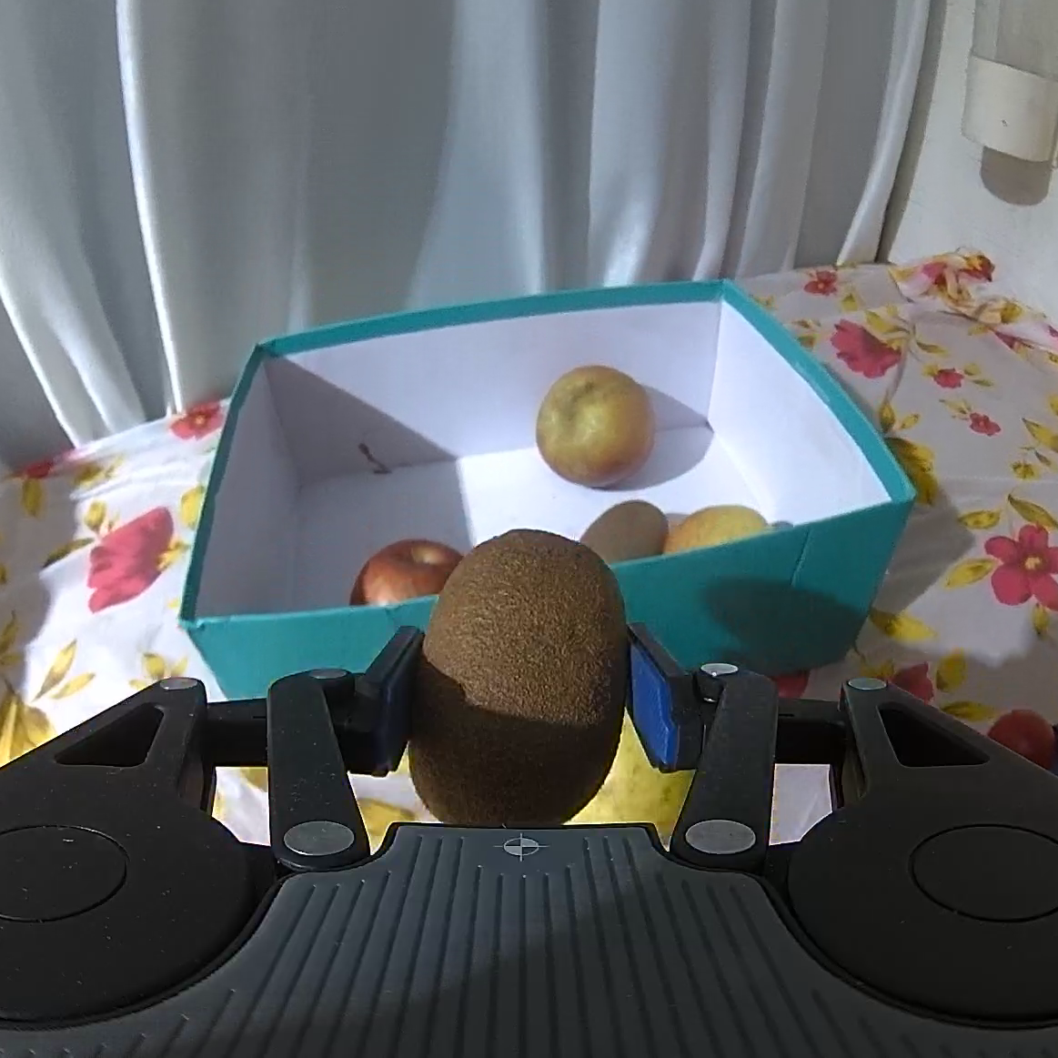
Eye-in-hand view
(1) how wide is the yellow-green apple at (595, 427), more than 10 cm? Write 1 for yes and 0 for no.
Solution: 0
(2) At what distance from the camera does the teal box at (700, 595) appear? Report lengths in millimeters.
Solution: Depth: 241 mm.
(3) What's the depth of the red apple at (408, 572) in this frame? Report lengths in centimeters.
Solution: The depth is 30.0 cm.
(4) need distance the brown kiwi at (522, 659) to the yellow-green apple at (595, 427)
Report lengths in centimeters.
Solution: Close to 26.9 cm.
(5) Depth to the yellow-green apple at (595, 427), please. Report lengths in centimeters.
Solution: It's about 37.5 cm away.
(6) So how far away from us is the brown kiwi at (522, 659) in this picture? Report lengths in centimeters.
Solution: Around 11.6 cm.
